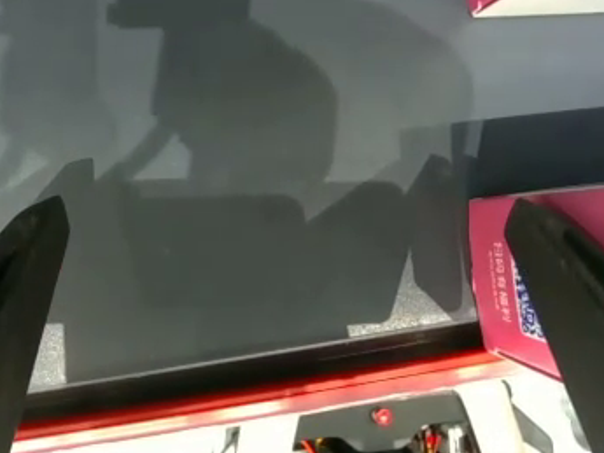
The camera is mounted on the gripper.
### What distance separates the spot at (316,114) from the camera? [centimeters]
Around 16.0 cm

### quick q: the spot at (9,42) under 7.7 cm from the cam?
Nope

### Tell me the distance from the viewpoint to the spot at (603,102). [centimeters]
Around 17.3 cm

### Kindly provide the distance between the spot at (230,58) and the spot at (316,114). [centimeters]
Around 2.8 cm

### Say the depth of the spot at (202,142). [centimeters]
Around 15.4 cm

